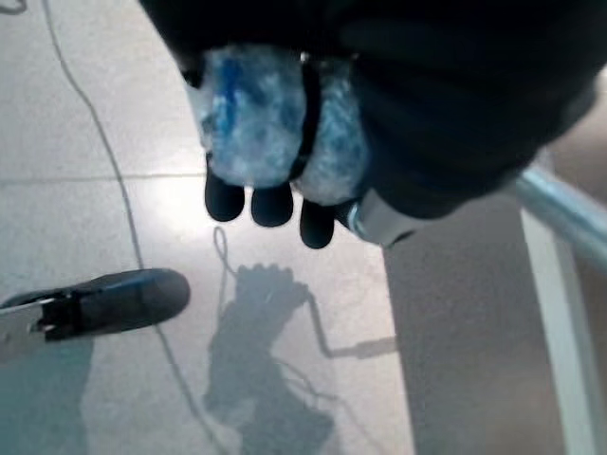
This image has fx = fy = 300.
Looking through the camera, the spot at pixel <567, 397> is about 316 mm away.
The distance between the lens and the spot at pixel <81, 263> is 359 mm.
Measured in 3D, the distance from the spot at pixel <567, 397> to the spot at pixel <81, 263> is 572 mm.
